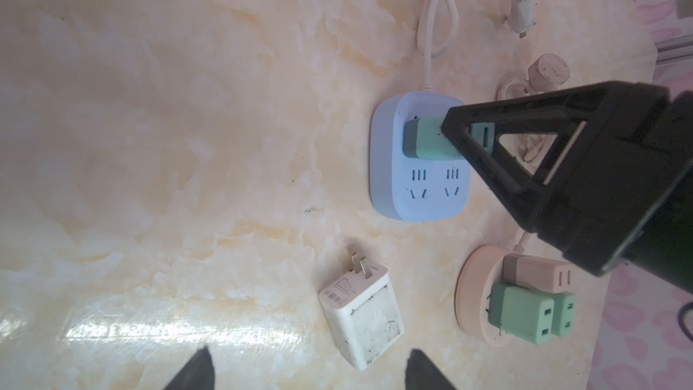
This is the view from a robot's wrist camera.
**Question:** What is the distance that the fingertips are from the teal plug at (522, 308)?
[A] 27.5cm [B] 52.9cm [C] 196.3cm [D] 101.9cm
**Answer:** [A] 27.5cm

**Question:** Does the pale blue rounded-square power strip appear on the left or right relative to the tool tip?
[A] left [B] right
**Answer:** [B] right

**Question:** what's the forward distance to the pale blue rounded-square power strip from the fingertips along the gripper's pointing direction
[A] 15.0cm [B] 21.7cm
**Answer:** [A] 15.0cm

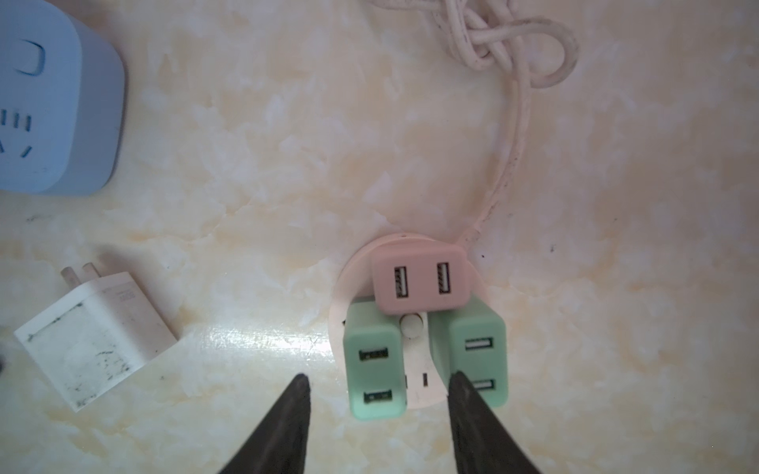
**Question:** What is the distance that the fingertips are from the mint green plug at (372, 346) (cm)?
**Answer:** 2.1cm

**Question:** Does the white plug at (101, 331) appear on the left or right relative to the tool tip?
[A] left [B] right
**Answer:** [A] left

**Question:** what's the forward distance to the white plug at (101, 331) from the fingertips along the gripper's pointing direction
[A] 5.0cm [B] 2.7cm
**Answer:** [A] 5.0cm

